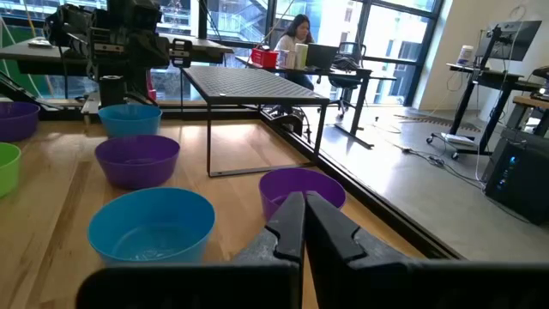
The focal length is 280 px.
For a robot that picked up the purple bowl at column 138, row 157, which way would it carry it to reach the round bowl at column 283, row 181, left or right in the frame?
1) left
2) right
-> 2
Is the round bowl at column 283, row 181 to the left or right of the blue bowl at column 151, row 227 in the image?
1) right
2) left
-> 1
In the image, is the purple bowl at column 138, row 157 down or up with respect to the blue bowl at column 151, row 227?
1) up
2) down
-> 1
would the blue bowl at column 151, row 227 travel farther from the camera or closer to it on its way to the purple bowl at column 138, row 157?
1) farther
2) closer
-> 1
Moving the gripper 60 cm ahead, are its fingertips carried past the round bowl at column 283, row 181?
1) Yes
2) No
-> 1
